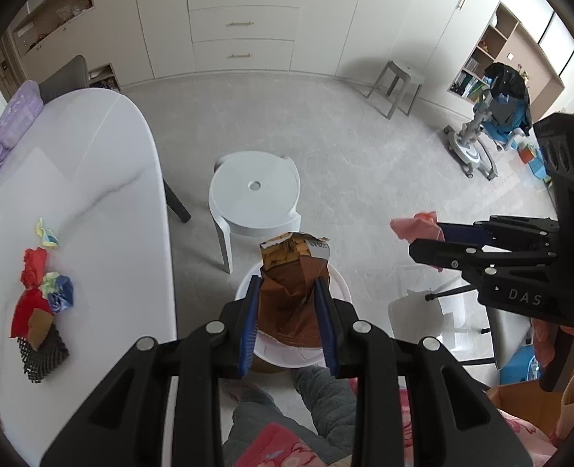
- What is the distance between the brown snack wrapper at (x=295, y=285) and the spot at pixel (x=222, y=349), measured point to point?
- ~5.3 cm
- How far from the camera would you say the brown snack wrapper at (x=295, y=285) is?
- ~11.4 cm
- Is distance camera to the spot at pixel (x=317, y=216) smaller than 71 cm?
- no
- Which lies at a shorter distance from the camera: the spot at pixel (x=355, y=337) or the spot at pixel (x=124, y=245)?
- the spot at pixel (x=355, y=337)
